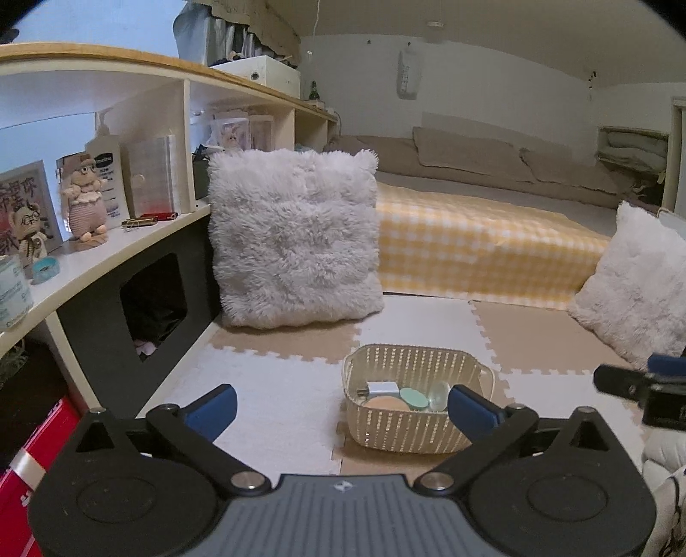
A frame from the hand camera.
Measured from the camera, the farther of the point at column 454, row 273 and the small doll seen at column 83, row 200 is the point at column 454, row 273.
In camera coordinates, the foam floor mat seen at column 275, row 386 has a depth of 516 millimeters.
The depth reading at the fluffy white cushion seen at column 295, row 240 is 588 millimeters.
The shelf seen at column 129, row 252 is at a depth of 361 millimeters.
